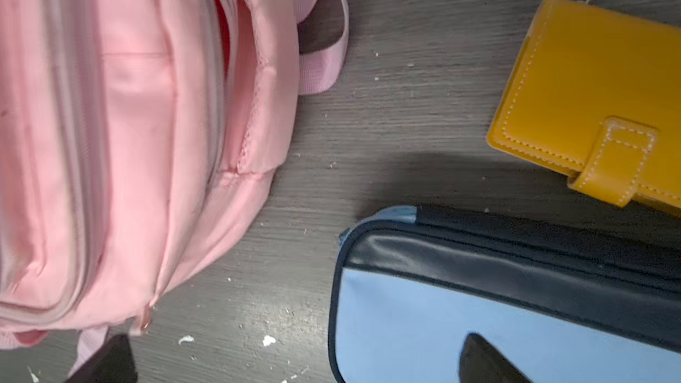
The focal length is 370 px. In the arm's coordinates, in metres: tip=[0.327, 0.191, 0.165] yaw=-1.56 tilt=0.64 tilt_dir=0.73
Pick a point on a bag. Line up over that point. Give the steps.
Bag: at (87, 72)
Spot straight below the gripper: (386, 244)
Offset right in the picture: about -0.104 m
Offset up in the picture: about 0.076 m
Picture right, in the arm's axes = (cos(yaw), sin(yaw)) = (cos(-1.56), sin(-1.56)) = (0.011, -1.000)
Picture up, in the arm's axes = (-sin(yaw), cos(yaw)) = (1.000, 0.011)
Move = offset right * picture right + offset up * picture up = -0.104 * (0.011, -1.000) + 0.076 * (1.000, 0.011) = (0.075, 0.105) m
Target = tip + move = (0.327, 0.191) + (0.075, 0.105) = (0.402, 0.296) m
Length of the move = sqrt(0.075^2 + 0.105^2) = 0.129 m
Lined up already (within 0.02 m)? 0.129 >= 0.02, so no
